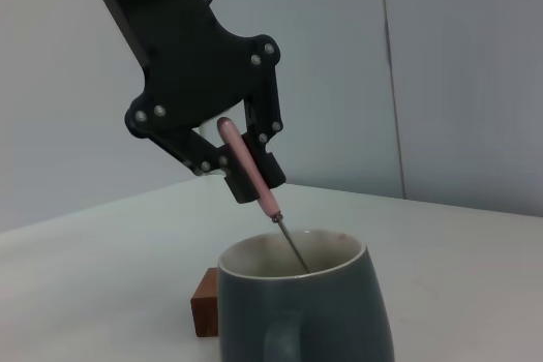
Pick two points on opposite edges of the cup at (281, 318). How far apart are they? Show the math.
Physical size ≈ 8.6 cm
Endpoints: (219, 318), (387, 318)
Size in pixels = 387 - 219 = 168 px
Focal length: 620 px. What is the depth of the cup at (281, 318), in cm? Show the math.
Depth = focal length × physical size / size in pixels = 620 × 8.6 / 168 = 31.7 cm
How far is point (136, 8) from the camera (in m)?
0.327
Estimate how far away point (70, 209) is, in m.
0.927
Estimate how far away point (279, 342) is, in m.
0.284
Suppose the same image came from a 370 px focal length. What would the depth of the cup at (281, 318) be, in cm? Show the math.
Depth = focal length × physical size / size in pixels = 370 × 8.6 / 168 = 18.9 cm
